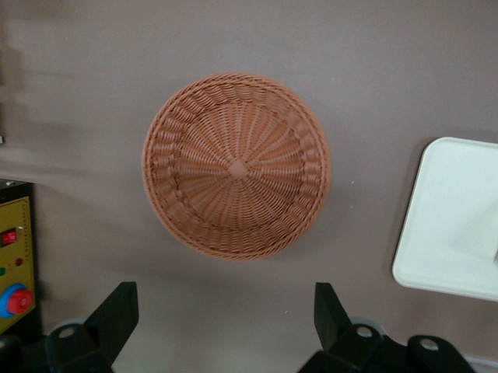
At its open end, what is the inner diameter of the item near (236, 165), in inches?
10.8 inches
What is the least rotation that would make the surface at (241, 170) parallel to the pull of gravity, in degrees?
89°
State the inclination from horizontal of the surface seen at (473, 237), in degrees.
1°
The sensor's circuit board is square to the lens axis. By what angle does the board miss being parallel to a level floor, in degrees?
12°
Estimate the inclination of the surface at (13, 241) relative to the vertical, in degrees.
0°
